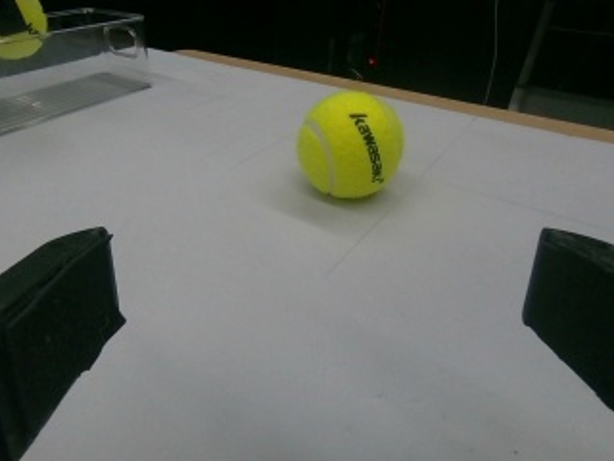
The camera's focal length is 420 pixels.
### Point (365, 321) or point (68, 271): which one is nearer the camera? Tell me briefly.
Point (68, 271) is closest.

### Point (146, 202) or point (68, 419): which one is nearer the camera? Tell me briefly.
Point (68, 419) is closest.

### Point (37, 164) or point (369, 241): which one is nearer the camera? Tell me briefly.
Point (369, 241) is closest.

